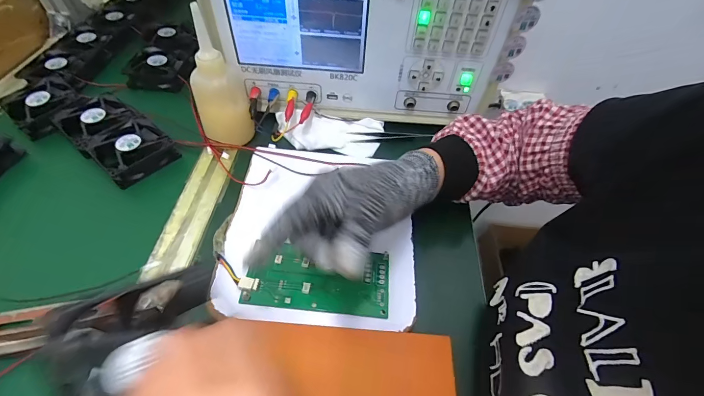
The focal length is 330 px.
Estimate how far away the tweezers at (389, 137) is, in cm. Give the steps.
Opposite edges: (352, 135), (433, 134)
True size parallel to the image plane ≈ 11.2 cm
Apparent size = √((433 - 352)² + (135 - 134)²) = 81 px
Distance = focal length · true size / apparent size = 330 · 11.2 / 81 = 45.6 cm
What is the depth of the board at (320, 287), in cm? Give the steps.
Opposite edges: (240, 280), (388, 293)
True size parallel to the image plane ≈ 14.2 cm
Apparent size = √((388 - 240)² + (293 - 280)²) = 149 px
Distance = focal length · true size / apparent size = 330 · 14.2 / 149 = 31.4 cm
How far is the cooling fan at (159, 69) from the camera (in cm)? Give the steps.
Opposite edges: (126, 66), (191, 72)
True size parallel to the image plane ≈ 10.4 cm
Apparent size = √((191 - 126)² + (72 - 66)²) = 65 px
Distance = focal length · true size / apparent size = 330 · 10.4 / 65 = 52.8 cm
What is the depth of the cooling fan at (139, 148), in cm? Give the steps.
Opposite edges: (101, 167), (163, 131)
True size parallel to the image plane ≈ 9.1 cm
Apparent size = √((163 - 101)² + (167 - 131)²) = 72 px
Distance = focal length · true size / apparent size = 330 · 9.1 / 72 = 41.7 cm
